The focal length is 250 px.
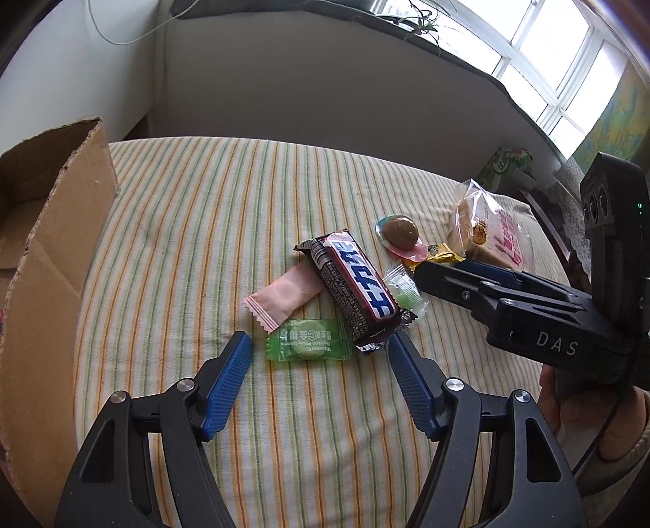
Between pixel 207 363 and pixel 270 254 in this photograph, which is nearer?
pixel 207 363

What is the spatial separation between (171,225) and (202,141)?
0.102 meters

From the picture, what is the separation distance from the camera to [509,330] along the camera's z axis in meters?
0.081

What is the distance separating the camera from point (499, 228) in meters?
0.180

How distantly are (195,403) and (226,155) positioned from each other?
0.619 feet

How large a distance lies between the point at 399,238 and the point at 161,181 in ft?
0.615

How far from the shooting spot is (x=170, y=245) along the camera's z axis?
0.132 meters

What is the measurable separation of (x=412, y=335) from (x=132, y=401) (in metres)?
0.151

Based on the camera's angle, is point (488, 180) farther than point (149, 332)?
Yes

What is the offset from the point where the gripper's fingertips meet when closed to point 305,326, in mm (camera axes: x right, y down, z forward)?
(-8, -5, -3)

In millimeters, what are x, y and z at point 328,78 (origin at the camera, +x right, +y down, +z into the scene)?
(19, -455, 464)

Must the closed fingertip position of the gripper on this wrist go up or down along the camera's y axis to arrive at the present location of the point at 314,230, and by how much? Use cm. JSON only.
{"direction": "up", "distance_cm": 6.2}

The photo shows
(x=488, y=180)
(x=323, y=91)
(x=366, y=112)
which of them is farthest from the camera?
(x=488, y=180)

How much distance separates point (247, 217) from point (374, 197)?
111mm

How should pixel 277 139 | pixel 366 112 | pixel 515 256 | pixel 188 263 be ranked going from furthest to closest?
pixel 277 139
pixel 366 112
pixel 515 256
pixel 188 263

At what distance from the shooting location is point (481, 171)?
75.4 cm

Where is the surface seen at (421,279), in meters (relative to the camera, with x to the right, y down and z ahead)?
(0.061, 0.006, 0.144)

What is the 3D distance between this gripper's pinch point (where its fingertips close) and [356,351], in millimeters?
22

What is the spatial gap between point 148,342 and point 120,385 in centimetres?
2.9

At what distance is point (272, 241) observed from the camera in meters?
0.154

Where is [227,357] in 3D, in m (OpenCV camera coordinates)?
(-0.037, 0.035, 0.091)

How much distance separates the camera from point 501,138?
2.003 ft

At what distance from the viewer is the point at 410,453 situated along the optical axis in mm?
103

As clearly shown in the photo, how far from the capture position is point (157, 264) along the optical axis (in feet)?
0.405

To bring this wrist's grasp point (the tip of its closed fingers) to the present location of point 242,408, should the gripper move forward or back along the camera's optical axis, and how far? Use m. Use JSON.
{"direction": "back", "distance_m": 0.031}

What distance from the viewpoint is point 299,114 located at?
21.39 inches

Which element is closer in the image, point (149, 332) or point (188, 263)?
point (149, 332)
